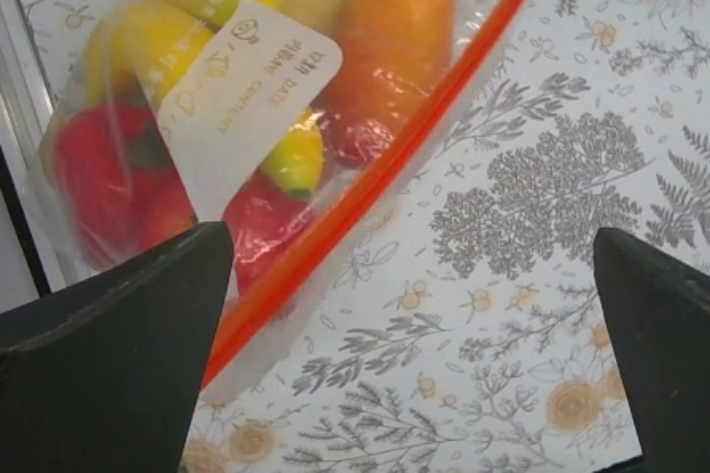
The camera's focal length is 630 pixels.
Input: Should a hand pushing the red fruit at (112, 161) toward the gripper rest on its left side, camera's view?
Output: yes
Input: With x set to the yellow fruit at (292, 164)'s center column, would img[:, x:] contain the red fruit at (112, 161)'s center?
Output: no
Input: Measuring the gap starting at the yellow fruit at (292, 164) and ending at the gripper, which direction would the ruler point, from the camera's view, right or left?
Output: right
